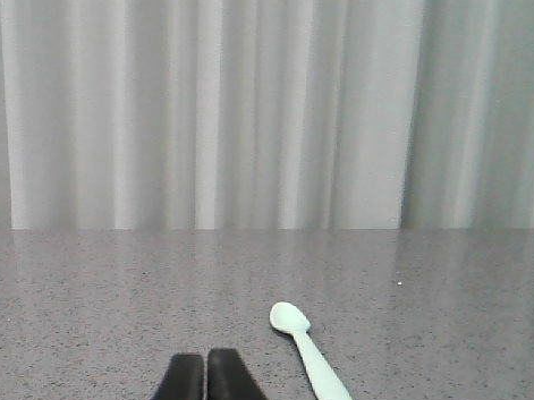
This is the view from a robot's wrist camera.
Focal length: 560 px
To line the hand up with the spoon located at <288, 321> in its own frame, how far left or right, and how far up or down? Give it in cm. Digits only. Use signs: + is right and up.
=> [+7.9, -16.2]
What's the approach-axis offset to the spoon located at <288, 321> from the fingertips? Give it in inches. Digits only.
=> 12.5
